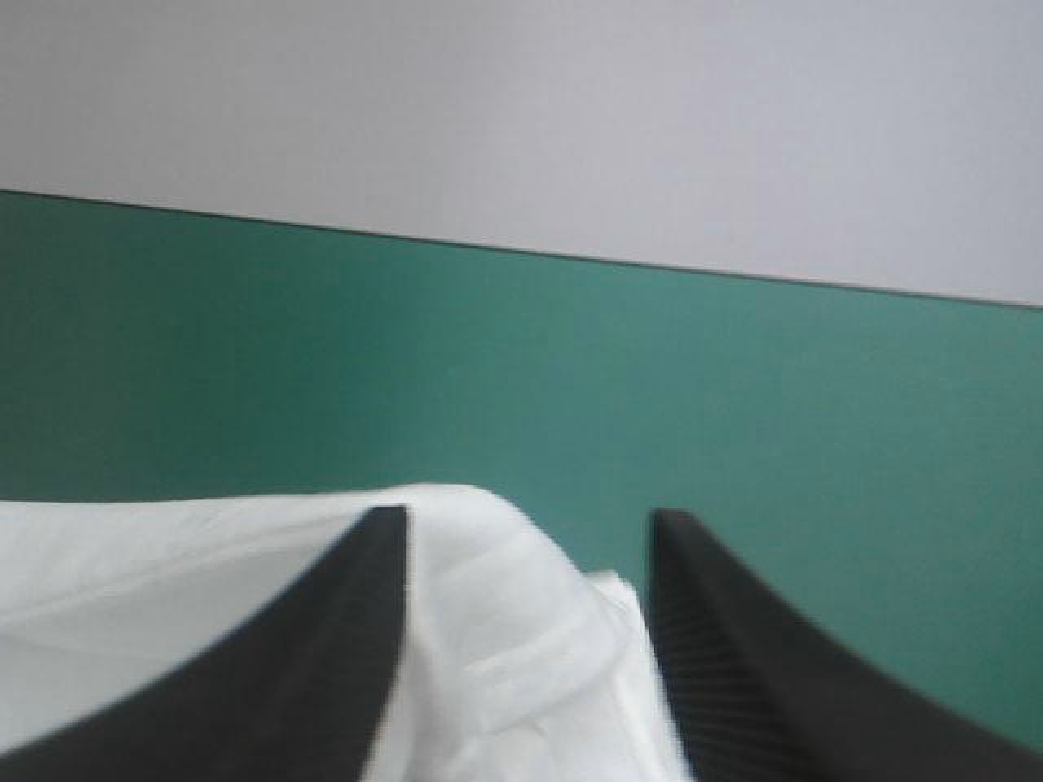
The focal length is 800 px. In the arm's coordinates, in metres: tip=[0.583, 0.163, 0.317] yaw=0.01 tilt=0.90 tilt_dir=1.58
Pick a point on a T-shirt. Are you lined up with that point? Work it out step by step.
T-shirt: pixel (489, 637)
Where the gripper would land, going straight down: (519, 721)
Offset right in the picture ≈ -0.012 m
Offset up in the picture ≈ 0.029 m
Picture right, in the arm's axes = (cos(yaw), sin(yaw)) = (cos(0.01), sin(0.01)) = (1.000, 0.010)
Picture up, in the arm's axes = (-sin(yaw), cos(yaw)) = (-0.010, 1.000)
Move = offset right × picture right + offset up × picture up = -0.012 × (1.000, 0.010) + 0.029 × (-0.010, 1.000) = (-0.012, 0.029) m
Target = tip + move = (0.583, 0.163) + (-0.012, 0.029) = (0.571, 0.192) m
Distance to move = √((-0.012)² + 0.029²) = 0.031 m
Lined up (within 0.02 m)? 0.031 ≥ 0.02, so no
